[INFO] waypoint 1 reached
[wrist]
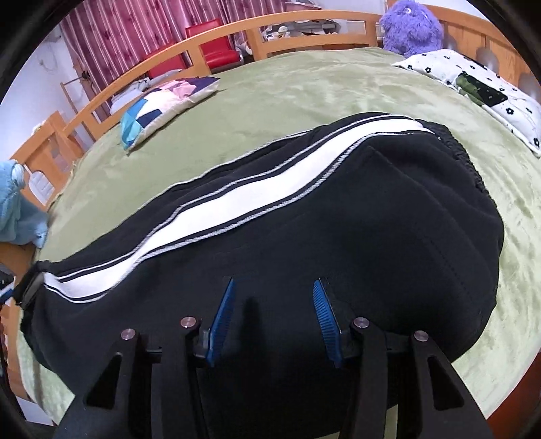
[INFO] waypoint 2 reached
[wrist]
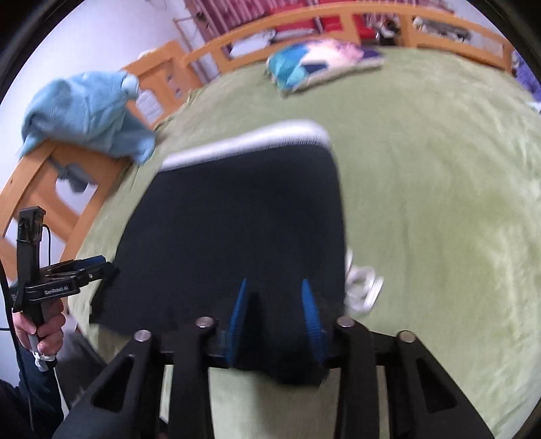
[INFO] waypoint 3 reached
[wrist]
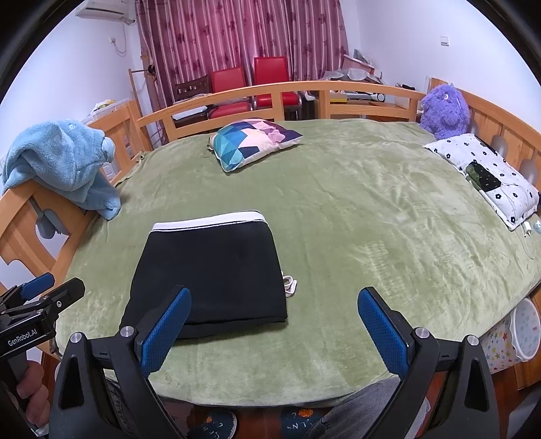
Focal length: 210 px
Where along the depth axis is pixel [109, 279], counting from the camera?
43.5 centimetres
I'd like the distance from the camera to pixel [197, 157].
90.2 centimetres
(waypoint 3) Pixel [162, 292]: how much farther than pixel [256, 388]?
8.5 centimetres
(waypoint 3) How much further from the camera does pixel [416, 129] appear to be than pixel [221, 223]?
53.5 centimetres
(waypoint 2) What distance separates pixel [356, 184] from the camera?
24.0 centimetres
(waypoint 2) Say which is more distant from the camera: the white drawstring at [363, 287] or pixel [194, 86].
Pixel [194, 86]
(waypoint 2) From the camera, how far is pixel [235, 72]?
81.3 centimetres
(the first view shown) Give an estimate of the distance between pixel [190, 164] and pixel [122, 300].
23.7 centimetres
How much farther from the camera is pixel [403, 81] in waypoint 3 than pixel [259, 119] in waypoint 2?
82.5 centimetres
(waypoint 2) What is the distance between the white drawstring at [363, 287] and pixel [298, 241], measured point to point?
7.7 centimetres
